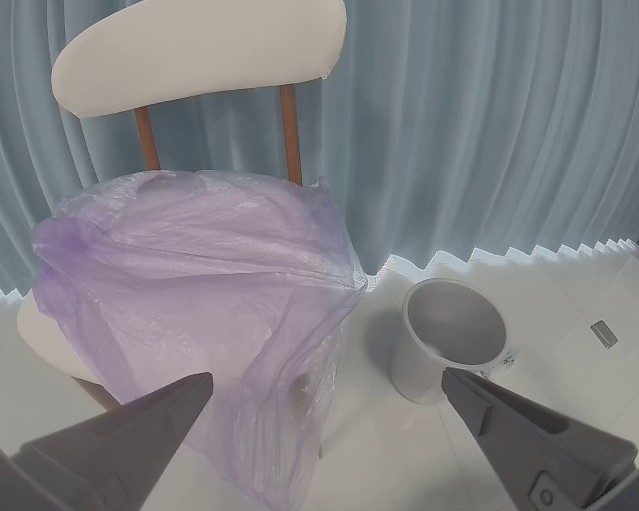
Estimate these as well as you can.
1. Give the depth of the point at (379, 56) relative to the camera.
47.2cm
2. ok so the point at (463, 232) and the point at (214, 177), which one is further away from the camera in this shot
the point at (463, 232)
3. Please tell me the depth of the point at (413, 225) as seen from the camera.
81.3cm
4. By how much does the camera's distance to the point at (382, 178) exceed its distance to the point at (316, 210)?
29.4cm
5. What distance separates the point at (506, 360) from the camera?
56.9cm
